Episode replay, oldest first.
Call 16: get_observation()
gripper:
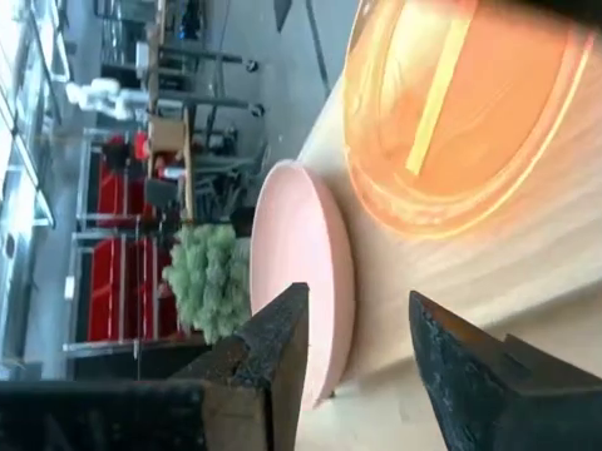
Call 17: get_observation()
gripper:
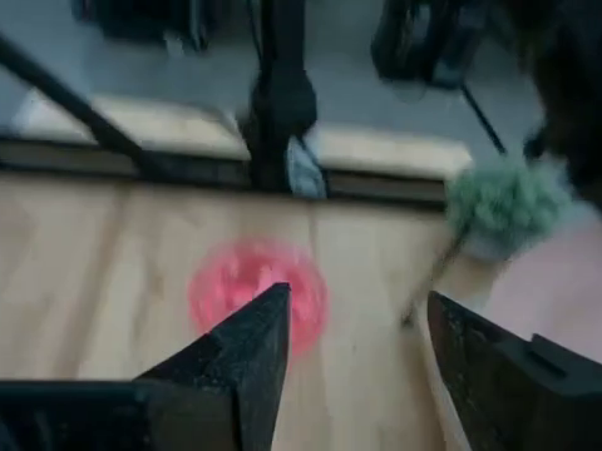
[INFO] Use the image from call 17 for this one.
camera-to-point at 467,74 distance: 3.02 m
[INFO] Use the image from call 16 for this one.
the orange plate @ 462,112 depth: 0.18 m
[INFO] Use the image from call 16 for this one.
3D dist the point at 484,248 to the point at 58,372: 4.65 m
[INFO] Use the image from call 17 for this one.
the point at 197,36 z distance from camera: 2.48 m
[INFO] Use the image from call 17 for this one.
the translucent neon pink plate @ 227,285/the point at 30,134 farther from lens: The point at 30,134
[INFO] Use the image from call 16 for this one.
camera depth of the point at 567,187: 0.14 m
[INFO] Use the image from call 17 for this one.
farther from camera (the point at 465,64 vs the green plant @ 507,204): The point at 465,64
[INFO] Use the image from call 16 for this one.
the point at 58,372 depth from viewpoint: 3.90 m
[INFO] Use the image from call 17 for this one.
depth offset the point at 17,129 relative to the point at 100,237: 0.07 m
